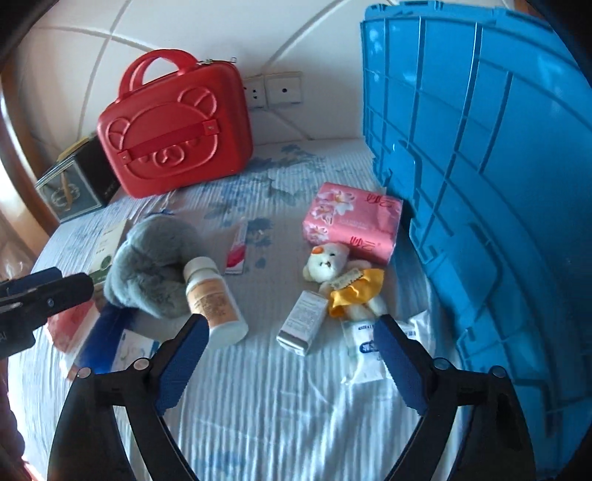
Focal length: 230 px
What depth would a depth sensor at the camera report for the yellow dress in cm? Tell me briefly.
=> About 21.2 cm from the camera.
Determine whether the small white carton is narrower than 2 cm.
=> No
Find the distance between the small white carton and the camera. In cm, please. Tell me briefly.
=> Roughly 19.8 cm from the viewpoint.
